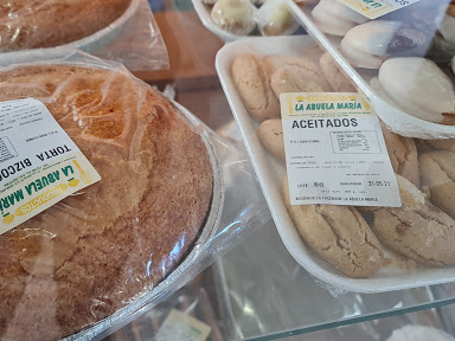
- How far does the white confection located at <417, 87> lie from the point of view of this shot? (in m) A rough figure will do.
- The depth is 0.38 m.
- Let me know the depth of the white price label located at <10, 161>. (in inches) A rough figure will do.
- Estimated at 13 in.
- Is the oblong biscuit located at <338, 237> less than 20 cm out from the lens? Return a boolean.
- false
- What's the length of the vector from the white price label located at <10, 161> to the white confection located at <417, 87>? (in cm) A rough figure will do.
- Roughly 24 cm in a straight line.
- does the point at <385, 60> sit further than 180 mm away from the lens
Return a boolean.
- true
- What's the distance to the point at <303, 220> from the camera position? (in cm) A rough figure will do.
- I'd estimate 36 cm.
